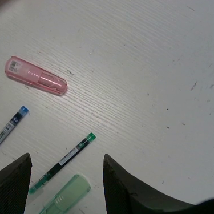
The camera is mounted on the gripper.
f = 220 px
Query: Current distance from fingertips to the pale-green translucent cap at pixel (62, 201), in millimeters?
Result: ~149mm
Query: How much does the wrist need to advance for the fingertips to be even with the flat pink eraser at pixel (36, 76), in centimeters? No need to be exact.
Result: ~16cm
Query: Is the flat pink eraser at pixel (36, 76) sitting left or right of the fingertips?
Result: left
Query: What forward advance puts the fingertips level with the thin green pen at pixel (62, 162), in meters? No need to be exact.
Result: ~0.07m
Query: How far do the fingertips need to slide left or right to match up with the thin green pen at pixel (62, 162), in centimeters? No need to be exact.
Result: left: 1cm
